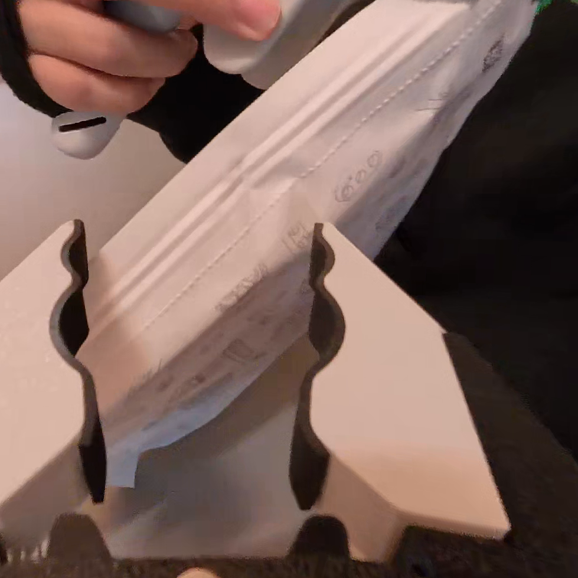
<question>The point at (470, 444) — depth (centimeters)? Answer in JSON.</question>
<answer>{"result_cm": 7.8}</answer>
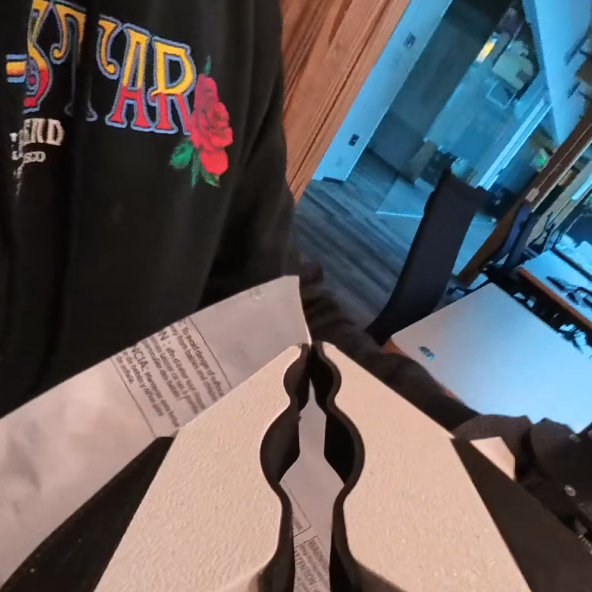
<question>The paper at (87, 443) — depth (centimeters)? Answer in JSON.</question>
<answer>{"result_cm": 14.3}</answer>
